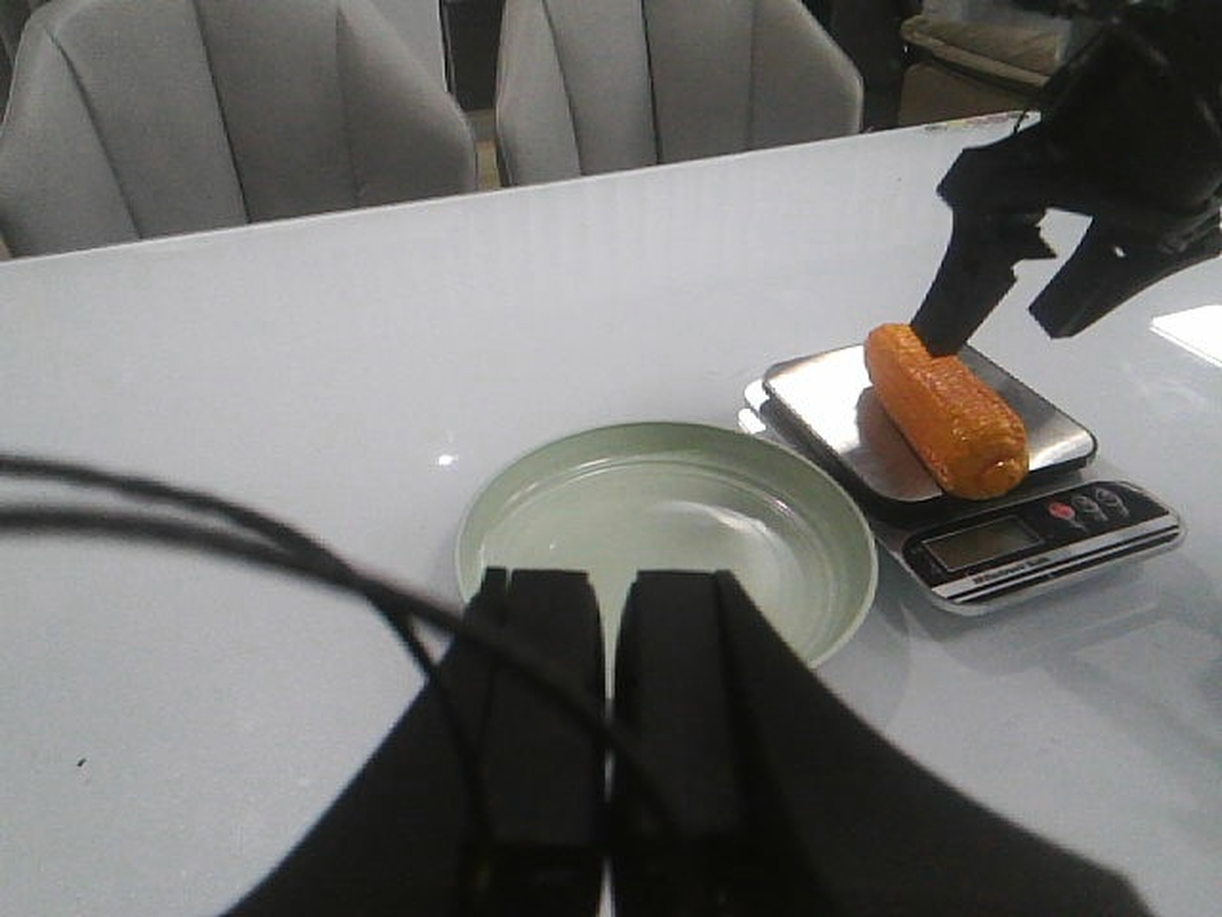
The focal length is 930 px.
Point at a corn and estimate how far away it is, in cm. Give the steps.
Location: (969, 438)
Opposite edges: (907, 438), (980, 379)
Size in the image = √((980 - 907)² + (438 - 379)²) = 94 px
True size ≈ 4.8 cm
Distance = focal length × true size / size in the image = 930 × 4.8 / 94 = 47.5 cm
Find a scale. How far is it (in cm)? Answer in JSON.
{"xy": [986, 554], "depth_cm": 44.2}
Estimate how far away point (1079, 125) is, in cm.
33.1
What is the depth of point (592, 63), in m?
1.192
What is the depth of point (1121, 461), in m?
0.540
